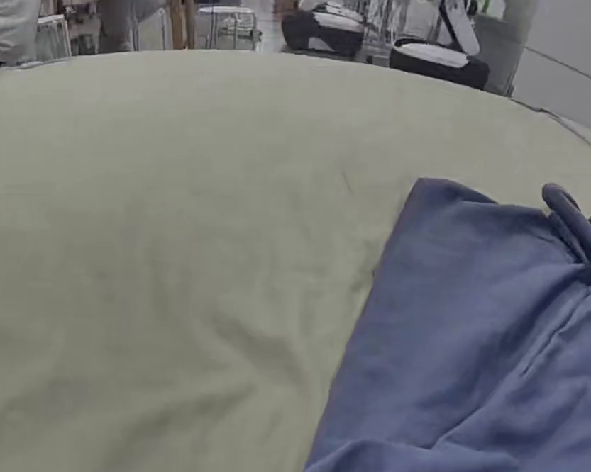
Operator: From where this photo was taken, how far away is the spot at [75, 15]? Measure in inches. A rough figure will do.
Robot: Around 92 in.
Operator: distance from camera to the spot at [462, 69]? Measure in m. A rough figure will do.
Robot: Around 2.64 m.
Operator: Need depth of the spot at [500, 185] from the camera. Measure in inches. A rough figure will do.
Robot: The spot at [500, 185] sits about 19 in away.
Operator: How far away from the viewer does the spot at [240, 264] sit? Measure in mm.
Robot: Estimated at 285 mm.
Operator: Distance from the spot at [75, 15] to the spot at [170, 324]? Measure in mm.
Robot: 3030 mm
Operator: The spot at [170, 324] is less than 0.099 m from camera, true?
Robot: No
